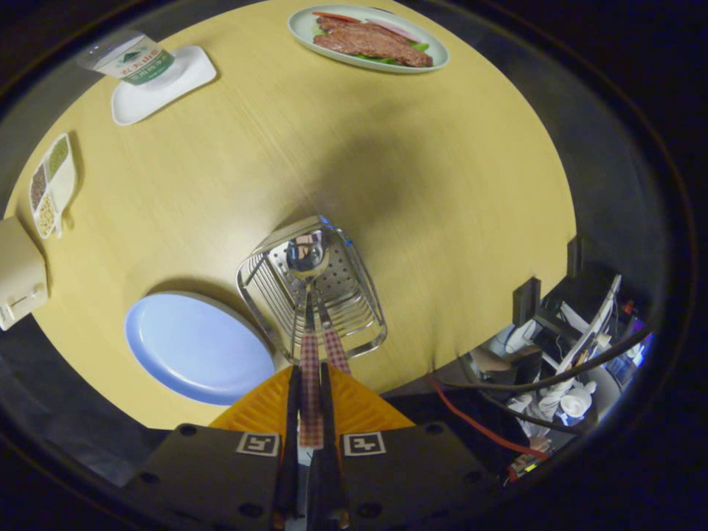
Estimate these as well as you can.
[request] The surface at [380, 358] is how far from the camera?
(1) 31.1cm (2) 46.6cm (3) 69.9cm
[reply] 1
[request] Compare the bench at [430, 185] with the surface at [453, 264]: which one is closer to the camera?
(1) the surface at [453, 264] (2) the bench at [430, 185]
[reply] 2
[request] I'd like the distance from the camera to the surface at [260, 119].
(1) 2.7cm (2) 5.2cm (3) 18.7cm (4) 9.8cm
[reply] 3
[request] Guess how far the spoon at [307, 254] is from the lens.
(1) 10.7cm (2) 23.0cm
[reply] 2
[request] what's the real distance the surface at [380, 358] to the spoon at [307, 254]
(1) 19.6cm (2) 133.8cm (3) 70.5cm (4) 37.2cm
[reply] 1
